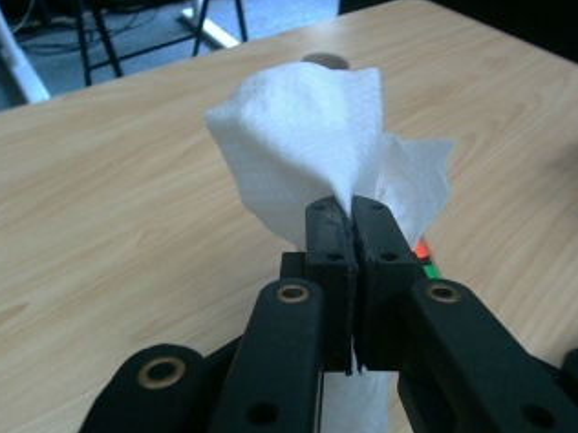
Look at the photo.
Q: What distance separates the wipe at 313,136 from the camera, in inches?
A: 4.4 in
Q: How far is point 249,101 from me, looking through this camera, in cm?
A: 11.8 cm
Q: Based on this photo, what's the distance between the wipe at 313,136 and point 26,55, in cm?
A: 183.2 cm
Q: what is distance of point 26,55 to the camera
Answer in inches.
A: 60.4 in
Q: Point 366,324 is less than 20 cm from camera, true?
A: Yes
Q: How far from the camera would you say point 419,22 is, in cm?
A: 49.4 cm
